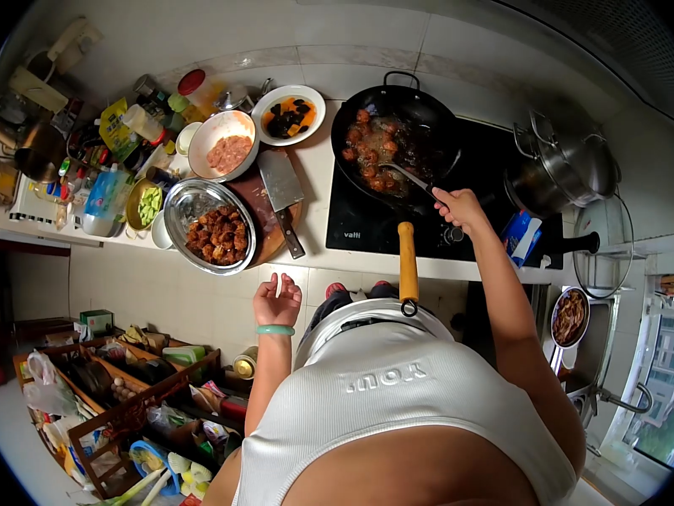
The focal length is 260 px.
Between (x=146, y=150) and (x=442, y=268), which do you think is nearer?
(x=442, y=268)

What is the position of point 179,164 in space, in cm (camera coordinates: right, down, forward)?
(-54.7, -30.5, 73.8)

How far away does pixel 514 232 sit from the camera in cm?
58.5

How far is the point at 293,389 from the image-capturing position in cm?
26.1

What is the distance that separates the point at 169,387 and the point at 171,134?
1.063 meters

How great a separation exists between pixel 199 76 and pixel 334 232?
578mm

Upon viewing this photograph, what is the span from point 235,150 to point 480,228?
0.612m

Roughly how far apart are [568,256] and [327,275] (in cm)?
121.7

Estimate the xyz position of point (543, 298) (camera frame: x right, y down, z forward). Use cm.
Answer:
(72.3, 16.3, 68.8)

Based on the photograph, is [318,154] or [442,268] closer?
[442,268]

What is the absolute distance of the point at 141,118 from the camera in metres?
0.534

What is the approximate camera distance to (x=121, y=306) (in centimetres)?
159.2

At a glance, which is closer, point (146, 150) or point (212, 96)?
point (212, 96)

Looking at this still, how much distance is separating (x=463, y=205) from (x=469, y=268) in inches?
10.52

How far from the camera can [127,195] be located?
683 mm

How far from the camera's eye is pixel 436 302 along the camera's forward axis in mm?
1456

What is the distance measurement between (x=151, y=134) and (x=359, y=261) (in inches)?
30.95

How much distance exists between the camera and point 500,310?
0.364 m

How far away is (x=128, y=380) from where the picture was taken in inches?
31.70

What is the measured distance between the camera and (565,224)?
63.8 cm

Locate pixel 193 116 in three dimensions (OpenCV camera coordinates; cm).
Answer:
(-49.0, -45.8, 69.2)
